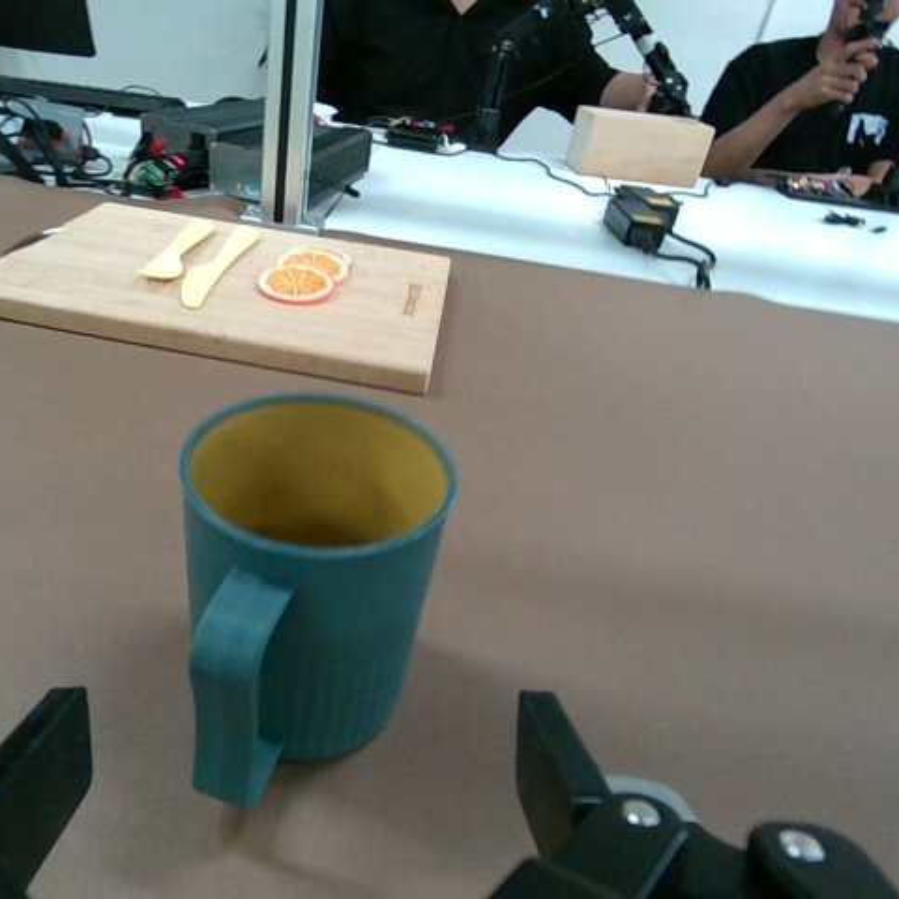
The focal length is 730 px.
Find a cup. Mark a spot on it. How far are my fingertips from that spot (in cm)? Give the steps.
Where the fingertips would meet: at (303, 732), depth ≈ 16.4 cm
Cup: at (319, 495), depth ≈ 25.5 cm
Forward = object depth - fingertip depth = 25.5 - 16.4 = 9.1 cm
Right of the fingertips ≈ 0.0 cm
Down from the fingertips ≈ -4.9 cm
Total distance = √(forward² + right² + down²) = √(9.1² + 0.0² + (-4.9)²) = 10.3 cm
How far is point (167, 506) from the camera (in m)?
0.34
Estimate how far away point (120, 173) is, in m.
0.87
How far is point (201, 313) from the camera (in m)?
0.49
